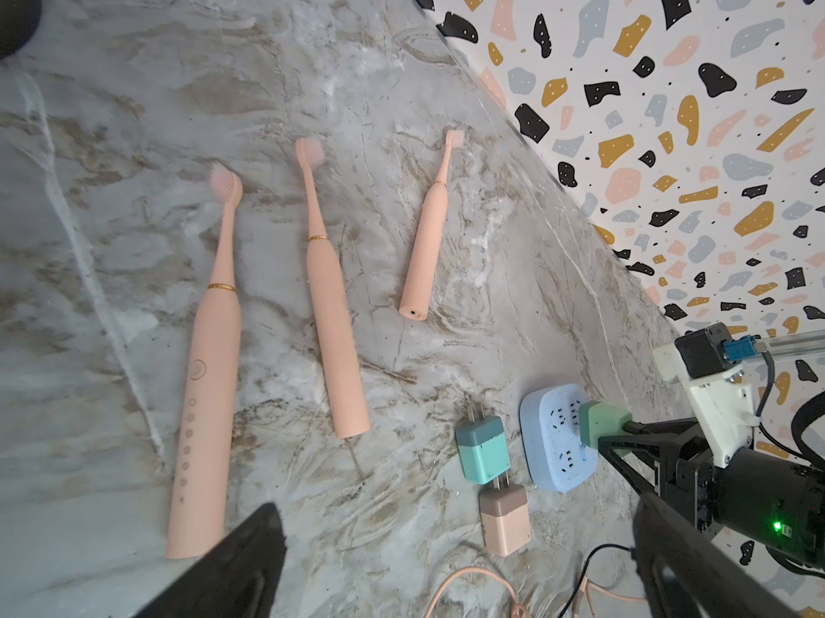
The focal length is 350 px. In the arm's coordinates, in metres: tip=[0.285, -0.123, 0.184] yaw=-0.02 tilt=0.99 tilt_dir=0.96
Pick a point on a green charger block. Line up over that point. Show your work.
Green charger block: at (481, 439)
Where the gripper would land: (277, 472)
Offset right in the image ≈ 0.154 m
Offset up in the image ≈ 0.018 m
Image right, in the arm's axes = (cos(yaw), sin(yaw)) = (cos(-0.02), sin(-0.02)) = (1.000, -0.020)
Image up, in the arm's axes = (-sin(yaw), cos(yaw)) = (0.020, 1.000)
Move = offset right × image right + offset up × image up = 0.154 × (1.000, -0.020) + 0.018 × (0.020, 1.000) = (0.154, 0.015) m
Goal = tip + move = (0.285, -0.123) + (0.154, 0.015) = (0.439, -0.108) m
Length of the move = √(0.154² + 0.015²) = 0.155 m
Lined up to begin with (within 0.02 m)? 0.155 ≥ 0.02, so no
